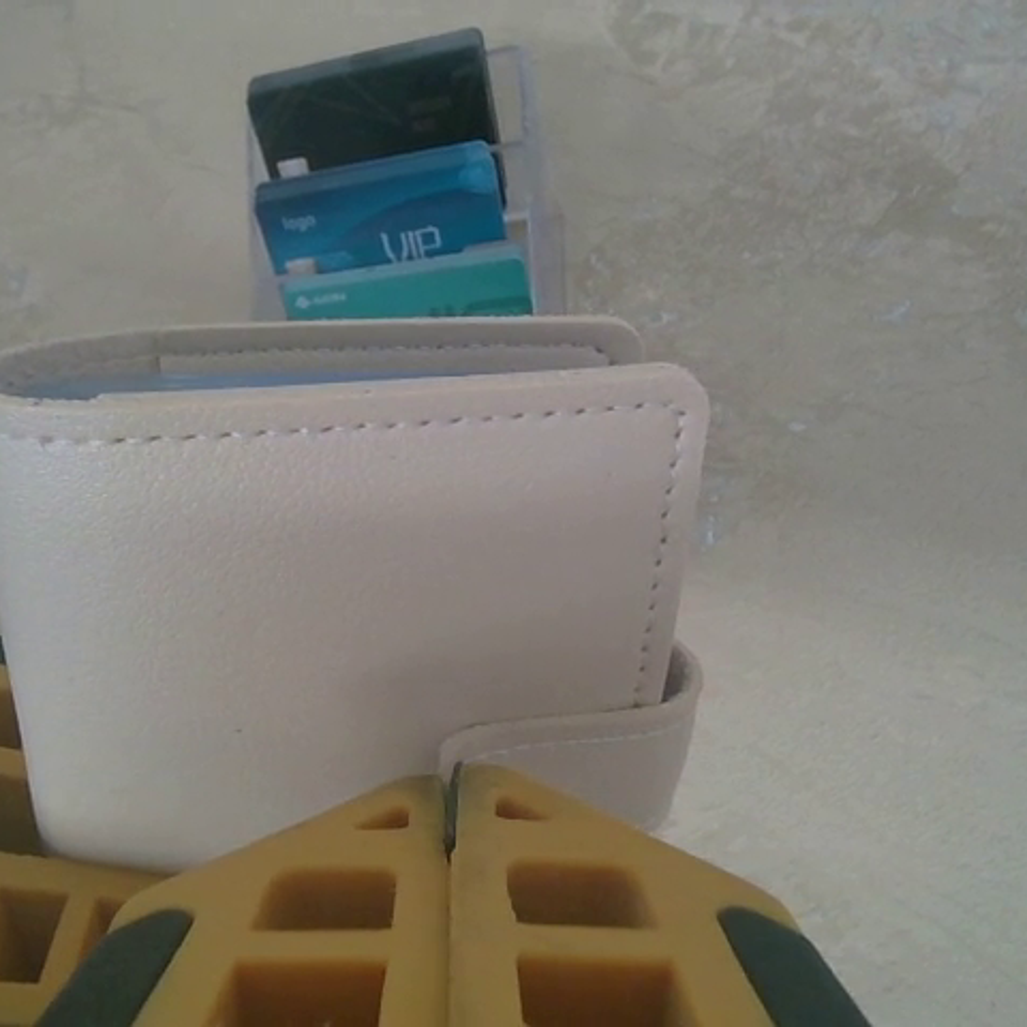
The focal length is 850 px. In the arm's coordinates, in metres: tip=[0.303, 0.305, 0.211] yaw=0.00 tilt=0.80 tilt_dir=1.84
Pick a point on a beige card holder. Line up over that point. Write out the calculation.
Beige card holder: pixel (328, 557)
Spot straight below the gripper: (619, 779)
Offset right in the image ~ -0.007 m
Offset up in the image ~ 0.024 m
Image right, in the arm's axes = (cos(yaw), sin(yaw)) = (cos(0.00), sin(0.00)) = (1.000, 0.000)
Image up, in the arm's axes = (-sin(yaw), cos(yaw)) = (0.000, 1.000)
Move = offset right * image right + offset up * image up = -0.007 * (1.000, 0.000) + 0.024 * (0.000, 1.000) = (-0.007, 0.024) m
Target = tip + move = (0.303, 0.305) + (-0.007, 0.024) = (0.296, 0.329) m
Distance to move = sqrt((-0.007)**2 + 0.024**2) = 0.025 m
Already lined up (within 0.02 m)? 0.025 >= 0.02, so no
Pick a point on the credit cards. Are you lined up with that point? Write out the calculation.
Credit cards: pixel (381, 204)
Spot straight below the gripper: (619, 779)
Offset right in the image ~ -0.065 m
Offset up in the image ~ 0.189 m
Image right, in the arm's axes = (cos(yaw), sin(yaw)) = (cos(0.00), sin(0.00)) = (1.000, 0.000)
Image up, in the arm's axes = (-sin(yaw), cos(yaw)) = (0.000, 1.000)
Move = offset right * image right + offset up * image up = -0.065 * (1.000, 0.000) + 0.189 * (0.000, 1.000) = (-0.065, 0.189) m
Target = tip + move = (0.303, 0.305) + (-0.065, 0.189) = (0.238, 0.494) m
Distance to move = sqrt((-0.065)**2 + 0.189**2) = 0.200 m
Lined up (within 0.02 m)? 0.200 >= 0.02, so no
